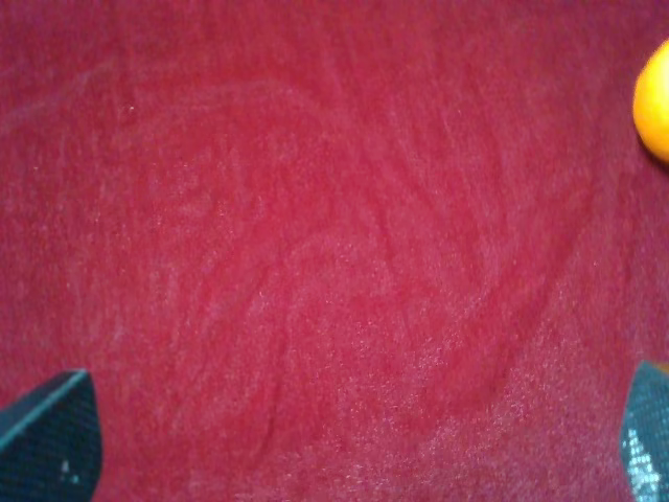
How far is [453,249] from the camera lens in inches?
15.27

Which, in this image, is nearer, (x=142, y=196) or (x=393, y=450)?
(x=393, y=450)

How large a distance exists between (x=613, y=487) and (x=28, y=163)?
1.305 feet

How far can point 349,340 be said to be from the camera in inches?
14.78

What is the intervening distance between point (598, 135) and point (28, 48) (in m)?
0.378

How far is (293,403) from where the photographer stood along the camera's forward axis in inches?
14.44

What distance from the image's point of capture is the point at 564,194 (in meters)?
0.394

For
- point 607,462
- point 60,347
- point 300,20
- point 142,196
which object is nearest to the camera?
point 607,462

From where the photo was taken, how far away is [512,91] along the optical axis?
412 mm

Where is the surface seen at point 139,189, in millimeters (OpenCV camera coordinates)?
(-123, -37, 404)

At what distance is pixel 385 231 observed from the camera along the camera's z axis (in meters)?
0.392

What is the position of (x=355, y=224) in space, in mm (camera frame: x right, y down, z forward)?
(14, -15, 394)

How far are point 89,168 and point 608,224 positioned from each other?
32.5 cm

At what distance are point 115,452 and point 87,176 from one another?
170 millimetres

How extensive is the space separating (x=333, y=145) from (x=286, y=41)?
8.1cm

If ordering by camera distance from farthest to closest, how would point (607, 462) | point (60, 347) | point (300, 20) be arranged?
point (300, 20)
point (60, 347)
point (607, 462)

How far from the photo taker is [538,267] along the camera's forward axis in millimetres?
383

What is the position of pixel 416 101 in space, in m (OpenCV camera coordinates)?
(0.054, -0.095, 0.413)

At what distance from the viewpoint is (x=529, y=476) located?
0.354 metres

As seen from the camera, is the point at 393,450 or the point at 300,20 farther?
the point at 300,20

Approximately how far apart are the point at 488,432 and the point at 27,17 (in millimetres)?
403

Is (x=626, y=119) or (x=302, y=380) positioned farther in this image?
(x=626, y=119)

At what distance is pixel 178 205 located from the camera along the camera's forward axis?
0.401m
